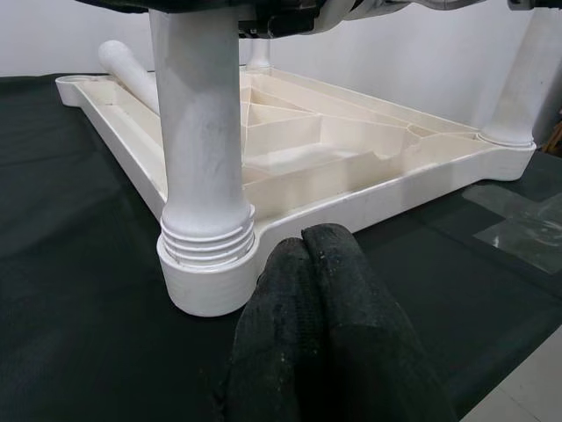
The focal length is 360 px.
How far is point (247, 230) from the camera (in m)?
0.174
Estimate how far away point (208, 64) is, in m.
0.129
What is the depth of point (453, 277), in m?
0.235
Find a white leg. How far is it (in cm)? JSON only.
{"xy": [207, 221], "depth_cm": 16.2}
